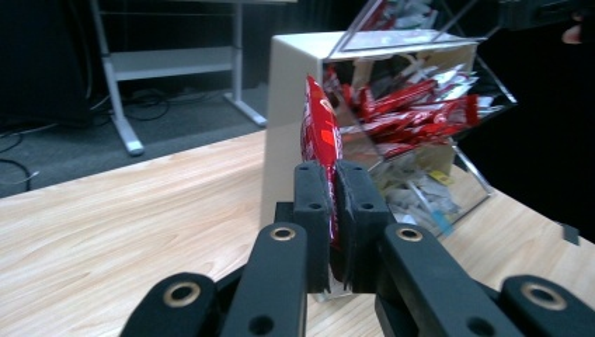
The estimated depth of point (219, 107) from the camera is 2.06 meters.
Point (214, 91) appears at a camera distance of 2.25 meters.
From the lens, point (397, 145) is about 0.23 meters away.
